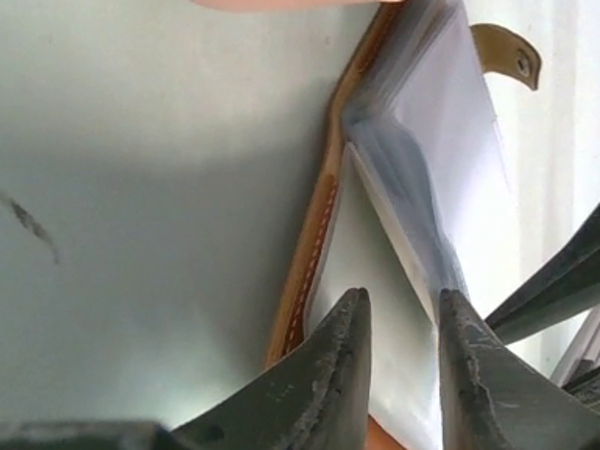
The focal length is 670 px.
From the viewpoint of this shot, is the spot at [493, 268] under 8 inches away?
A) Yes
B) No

B

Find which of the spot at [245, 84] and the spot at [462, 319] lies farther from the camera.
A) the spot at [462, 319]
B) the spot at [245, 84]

B

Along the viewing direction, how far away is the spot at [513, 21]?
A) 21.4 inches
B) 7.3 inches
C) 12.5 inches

C

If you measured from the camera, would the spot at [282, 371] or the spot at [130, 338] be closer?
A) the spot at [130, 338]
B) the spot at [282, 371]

B

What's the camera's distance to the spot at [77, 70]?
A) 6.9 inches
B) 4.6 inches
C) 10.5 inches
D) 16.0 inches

B

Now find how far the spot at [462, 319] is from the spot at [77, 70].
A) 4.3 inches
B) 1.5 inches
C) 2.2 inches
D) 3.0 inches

D

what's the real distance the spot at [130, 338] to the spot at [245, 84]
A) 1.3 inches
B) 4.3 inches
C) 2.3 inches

C

